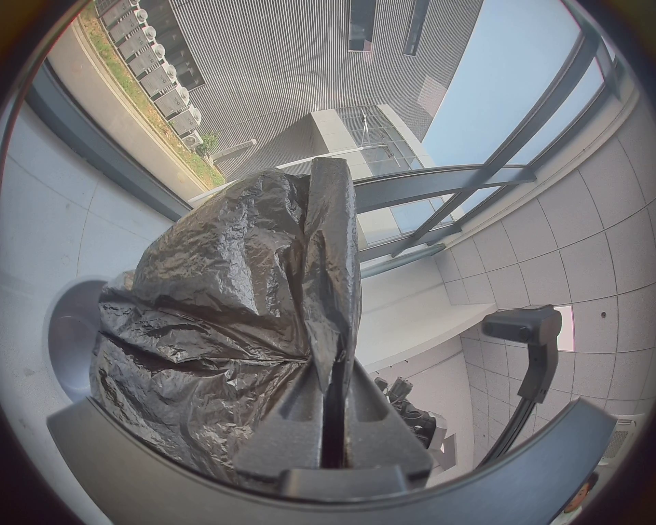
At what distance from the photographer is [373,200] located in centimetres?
94.4

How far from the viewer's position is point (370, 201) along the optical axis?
3.094ft

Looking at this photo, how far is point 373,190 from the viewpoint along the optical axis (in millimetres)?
939
